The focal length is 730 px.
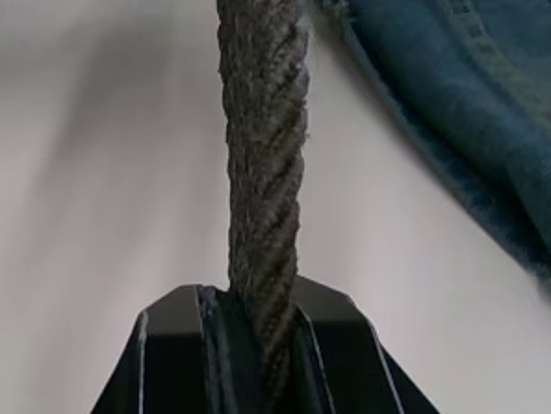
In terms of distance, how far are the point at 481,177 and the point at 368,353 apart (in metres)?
0.192

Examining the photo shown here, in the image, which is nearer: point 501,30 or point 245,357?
point 245,357

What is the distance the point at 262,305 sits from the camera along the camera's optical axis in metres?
0.074

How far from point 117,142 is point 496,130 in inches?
5.36

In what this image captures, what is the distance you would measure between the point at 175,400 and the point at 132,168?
0.212 m

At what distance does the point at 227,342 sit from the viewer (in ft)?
0.234

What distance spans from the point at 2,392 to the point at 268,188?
0.173 m

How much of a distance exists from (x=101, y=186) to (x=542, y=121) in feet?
0.506

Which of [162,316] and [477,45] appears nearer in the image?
[162,316]

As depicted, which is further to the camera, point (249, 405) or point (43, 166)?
point (43, 166)

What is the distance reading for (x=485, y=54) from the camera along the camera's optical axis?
273 mm

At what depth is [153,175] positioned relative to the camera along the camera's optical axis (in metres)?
0.265

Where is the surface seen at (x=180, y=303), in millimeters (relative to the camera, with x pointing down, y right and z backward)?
(10, -10, -77)

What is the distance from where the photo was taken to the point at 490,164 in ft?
0.809

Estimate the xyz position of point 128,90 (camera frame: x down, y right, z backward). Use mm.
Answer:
(-48, -61, -295)

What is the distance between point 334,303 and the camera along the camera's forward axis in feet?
0.252

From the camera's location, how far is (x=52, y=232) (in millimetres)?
252

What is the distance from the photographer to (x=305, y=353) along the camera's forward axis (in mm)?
70

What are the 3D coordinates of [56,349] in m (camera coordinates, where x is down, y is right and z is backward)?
(0.045, -0.069, -0.223)

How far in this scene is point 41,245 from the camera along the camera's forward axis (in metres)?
0.249

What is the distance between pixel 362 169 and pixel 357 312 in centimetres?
18.9
